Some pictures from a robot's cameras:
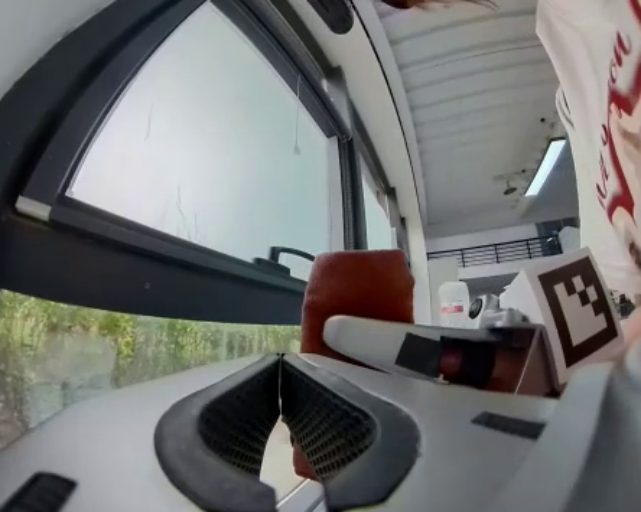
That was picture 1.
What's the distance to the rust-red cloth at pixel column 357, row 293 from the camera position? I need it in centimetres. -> Depth: 14.8 cm.
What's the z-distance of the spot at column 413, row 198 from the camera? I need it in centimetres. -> Estimated at 307.1 cm.
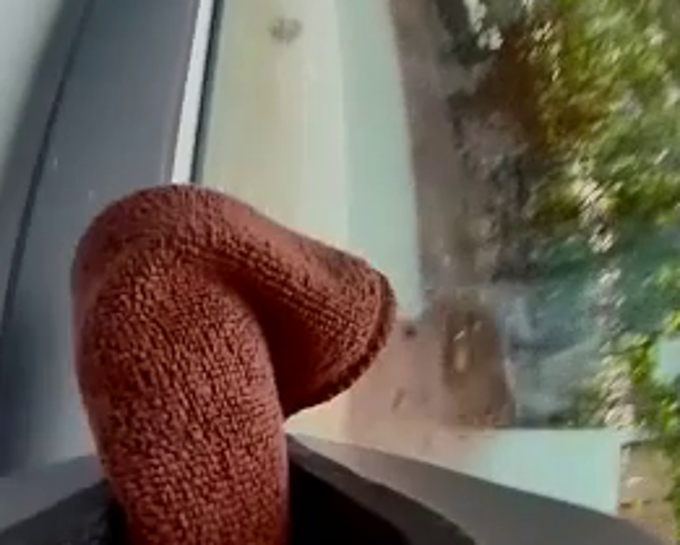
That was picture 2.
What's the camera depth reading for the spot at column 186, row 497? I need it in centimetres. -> 6.8 cm or so.
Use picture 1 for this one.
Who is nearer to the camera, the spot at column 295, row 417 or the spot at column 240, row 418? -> The spot at column 240, row 418 is closest.
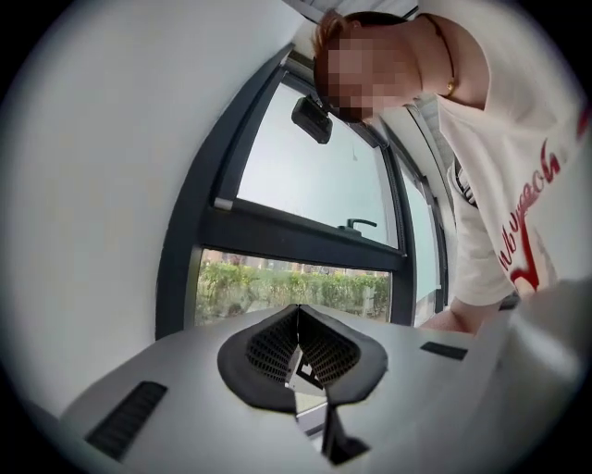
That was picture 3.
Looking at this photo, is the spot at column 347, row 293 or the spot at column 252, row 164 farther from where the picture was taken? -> The spot at column 347, row 293 sits farther back.
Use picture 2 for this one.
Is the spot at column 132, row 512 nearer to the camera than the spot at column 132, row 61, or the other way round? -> The spot at column 132, row 512 is closer to the camera.
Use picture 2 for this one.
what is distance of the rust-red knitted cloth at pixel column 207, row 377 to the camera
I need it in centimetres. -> Looks like 7.0 cm.
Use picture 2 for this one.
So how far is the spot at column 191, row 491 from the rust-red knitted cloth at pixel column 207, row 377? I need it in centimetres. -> Approximately 2.3 cm.
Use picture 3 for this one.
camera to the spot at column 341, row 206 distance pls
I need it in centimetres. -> Close to 50.8 cm.
